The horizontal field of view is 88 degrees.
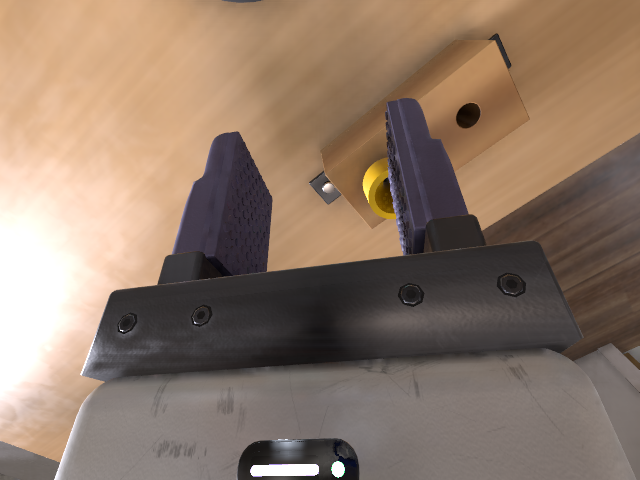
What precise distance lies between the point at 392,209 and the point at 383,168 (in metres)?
0.025

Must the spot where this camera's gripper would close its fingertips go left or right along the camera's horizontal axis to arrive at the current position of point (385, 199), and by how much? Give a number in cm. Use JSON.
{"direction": "right", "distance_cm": 3.7}

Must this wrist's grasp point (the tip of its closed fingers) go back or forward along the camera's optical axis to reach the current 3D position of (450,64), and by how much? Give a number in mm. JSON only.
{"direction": "forward", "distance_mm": 57}

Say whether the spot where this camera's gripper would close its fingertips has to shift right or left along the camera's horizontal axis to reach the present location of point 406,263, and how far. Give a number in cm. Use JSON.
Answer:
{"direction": "right", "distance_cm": 1.7}

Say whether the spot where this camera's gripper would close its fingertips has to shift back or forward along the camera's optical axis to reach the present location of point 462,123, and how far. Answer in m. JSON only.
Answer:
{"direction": "forward", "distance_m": 0.069}

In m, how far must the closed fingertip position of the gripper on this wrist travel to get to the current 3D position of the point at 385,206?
0.070

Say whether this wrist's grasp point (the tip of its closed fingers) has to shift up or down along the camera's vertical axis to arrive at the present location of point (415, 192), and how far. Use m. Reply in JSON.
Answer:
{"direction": "down", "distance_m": 0.020}

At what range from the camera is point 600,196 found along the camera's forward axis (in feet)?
3.975

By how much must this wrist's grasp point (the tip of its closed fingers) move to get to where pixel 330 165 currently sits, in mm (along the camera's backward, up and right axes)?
(-75, 14, 6)

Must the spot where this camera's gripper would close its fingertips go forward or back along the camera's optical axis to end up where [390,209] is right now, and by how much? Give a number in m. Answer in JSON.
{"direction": "forward", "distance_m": 0.058}

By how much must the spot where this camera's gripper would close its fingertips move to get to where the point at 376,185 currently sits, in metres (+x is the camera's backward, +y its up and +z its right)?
(-0.048, -0.003, 0.030)

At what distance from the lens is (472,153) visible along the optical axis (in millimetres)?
196

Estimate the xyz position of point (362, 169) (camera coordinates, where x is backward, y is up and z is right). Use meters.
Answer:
(-0.197, 0.042, 0.025)

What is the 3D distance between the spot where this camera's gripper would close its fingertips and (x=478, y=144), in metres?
0.116

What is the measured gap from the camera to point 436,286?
63mm

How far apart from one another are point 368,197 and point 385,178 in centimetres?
1.7

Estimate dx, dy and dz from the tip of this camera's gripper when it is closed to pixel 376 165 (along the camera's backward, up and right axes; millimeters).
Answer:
(-55, 9, 31)

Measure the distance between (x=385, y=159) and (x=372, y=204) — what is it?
0.027 metres

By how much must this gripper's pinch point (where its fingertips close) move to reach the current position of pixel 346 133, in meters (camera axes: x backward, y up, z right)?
(-0.099, 0.041, 0.018)

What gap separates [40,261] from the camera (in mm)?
275
